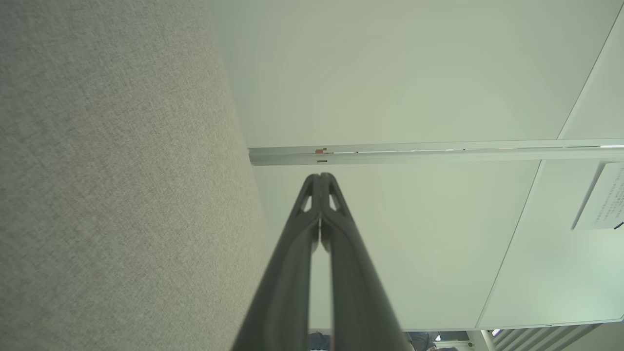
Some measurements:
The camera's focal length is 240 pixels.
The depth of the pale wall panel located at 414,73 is 24 inches.
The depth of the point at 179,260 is 9 inches.
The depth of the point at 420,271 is 37 inches.
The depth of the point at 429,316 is 42 inches.
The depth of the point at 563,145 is 25 inches.
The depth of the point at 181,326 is 9 inches.
